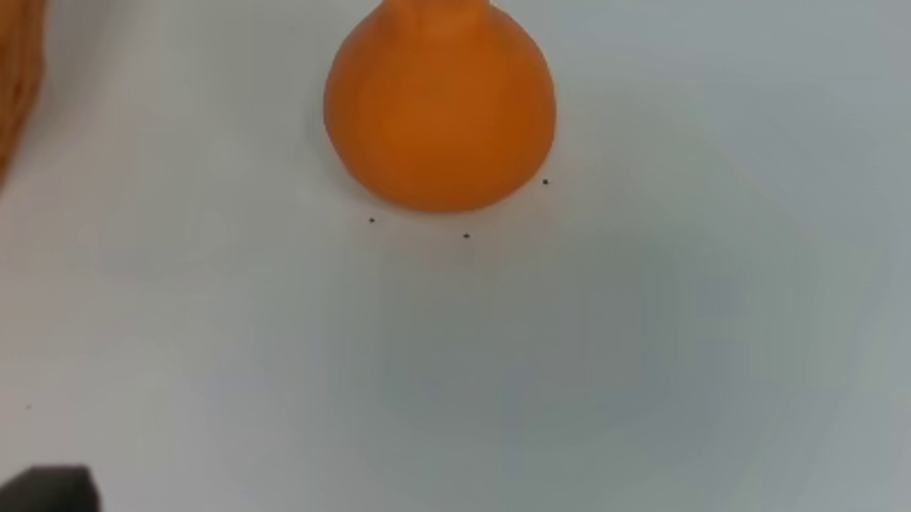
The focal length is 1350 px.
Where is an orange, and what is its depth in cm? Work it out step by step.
Pixel: (442, 91)
Edge pixels: (370, 15), (509, 194)
Apparent size = sqrt((509 - 370)^2 + (194 - 15)^2) = 227 px
Physical size: about 8.0 cm
Distance = focal length * physical size / apparent size = 1350 * 8.0 / 227 = 47.6 cm
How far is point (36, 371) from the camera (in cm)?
45.3
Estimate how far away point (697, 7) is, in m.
0.58
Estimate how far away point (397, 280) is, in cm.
47.9
